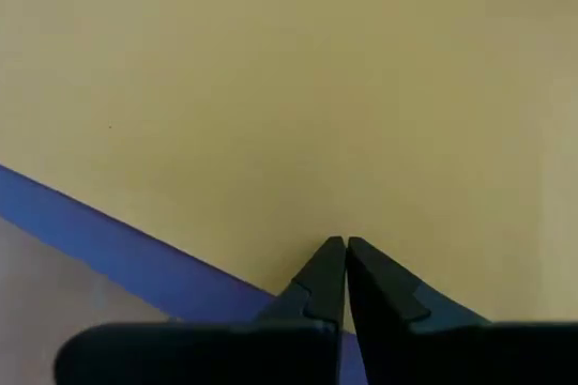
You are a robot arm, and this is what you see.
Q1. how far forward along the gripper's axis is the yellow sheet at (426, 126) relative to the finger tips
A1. around 2.9 cm

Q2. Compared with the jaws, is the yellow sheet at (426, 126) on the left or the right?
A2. right

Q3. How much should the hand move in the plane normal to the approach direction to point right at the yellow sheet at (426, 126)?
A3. right 3.0 cm, up 3.6 cm

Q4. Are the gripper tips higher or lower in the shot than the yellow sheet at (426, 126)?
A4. lower

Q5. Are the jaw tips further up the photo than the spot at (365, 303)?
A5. yes

